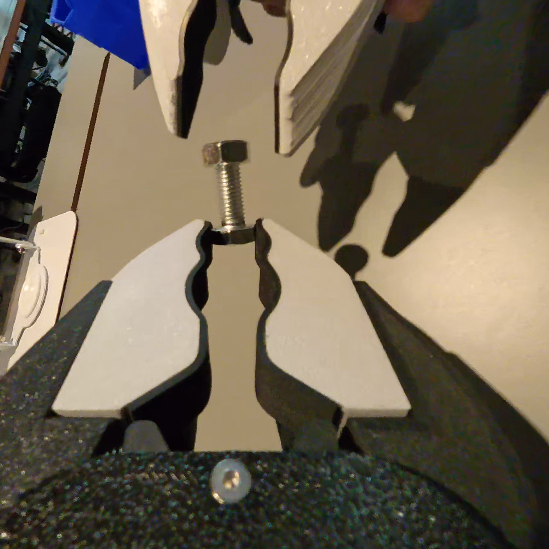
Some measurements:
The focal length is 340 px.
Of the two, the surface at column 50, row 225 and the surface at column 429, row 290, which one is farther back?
surface at column 50, row 225
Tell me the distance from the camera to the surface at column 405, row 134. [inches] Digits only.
7.3
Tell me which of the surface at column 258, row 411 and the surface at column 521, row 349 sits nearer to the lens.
surface at column 521, row 349
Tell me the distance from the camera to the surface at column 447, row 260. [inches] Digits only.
6.5
